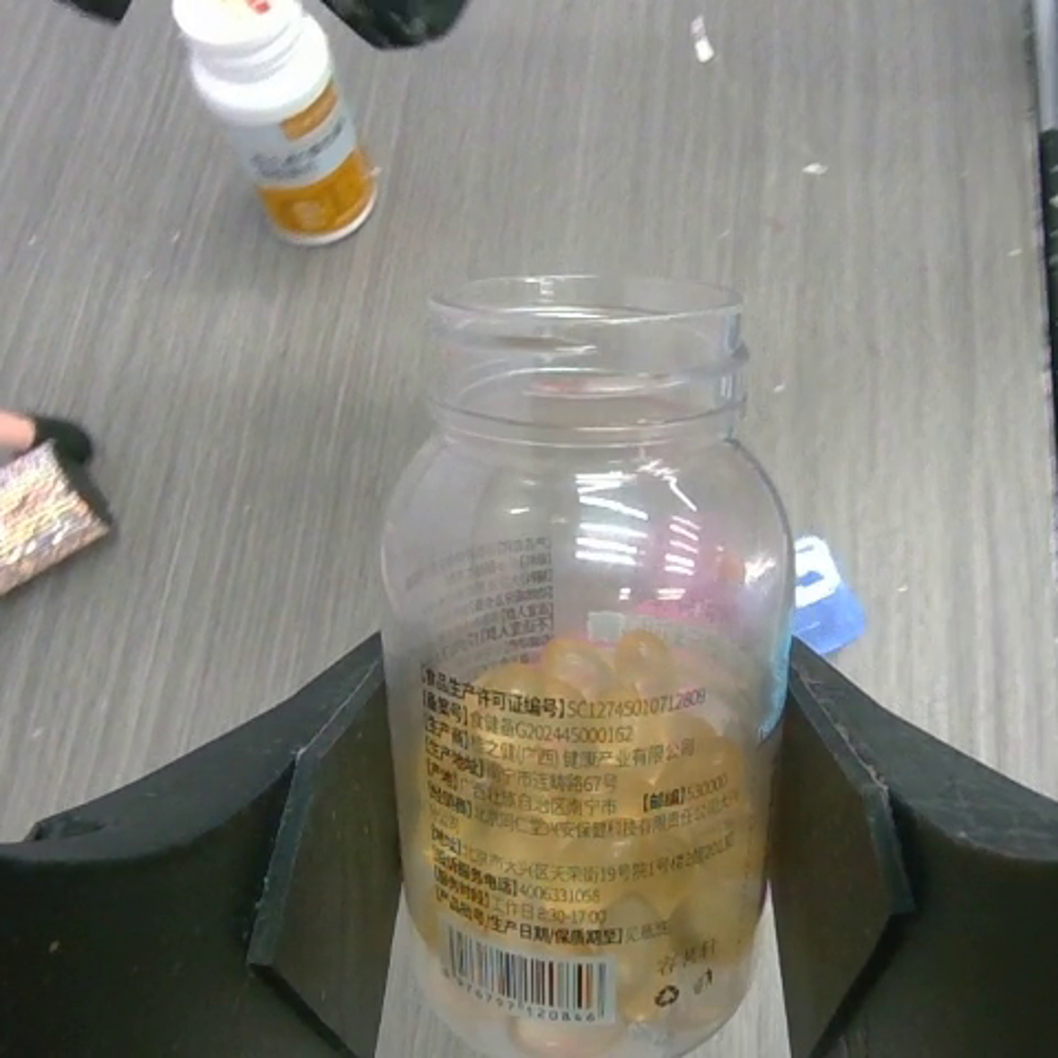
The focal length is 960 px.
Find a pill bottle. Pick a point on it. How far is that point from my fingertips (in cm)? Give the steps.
Where the fingertips would meet: pixel (578, 648), depth ≈ 14.9 cm
Pill bottle: pixel (583, 549), depth ≈ 9.7 cm
Ahead = object depth − fingertip depth = 9.7 − 14.9 = -5.2 cm
Right of the fingertips ≈ 0.2 cm
Down from the fingertips ≈ -1.6 cm
Distance = √(ahead² + right² + down²) = √((-5.2)² + 0.2² + (-1.6)²) = 5.4 cm
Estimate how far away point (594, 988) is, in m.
0.11
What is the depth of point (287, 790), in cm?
8.5
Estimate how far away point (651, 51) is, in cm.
44.5
